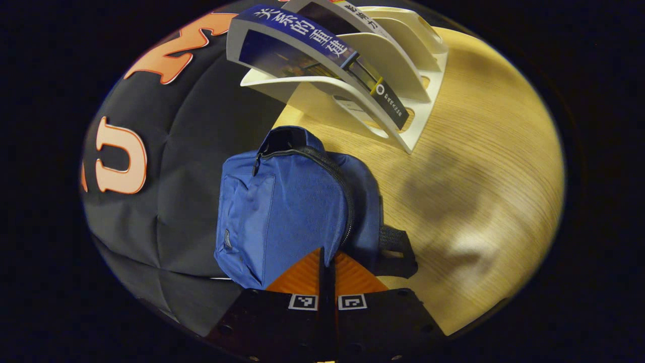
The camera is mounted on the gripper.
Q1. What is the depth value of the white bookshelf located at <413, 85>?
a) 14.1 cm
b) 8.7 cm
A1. a) 14.1 cm

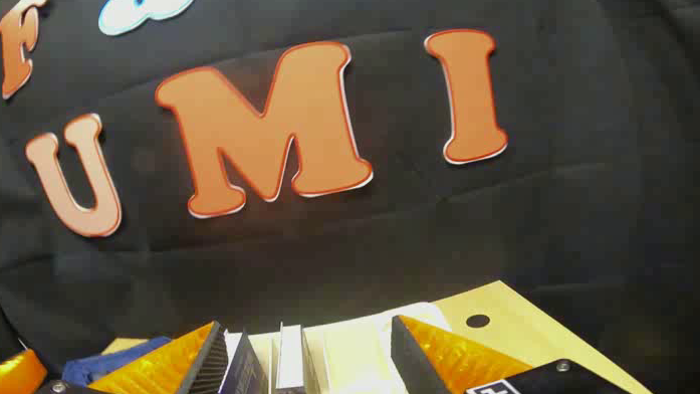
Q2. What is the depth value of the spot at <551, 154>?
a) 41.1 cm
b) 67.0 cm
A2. b) 67.0 cm

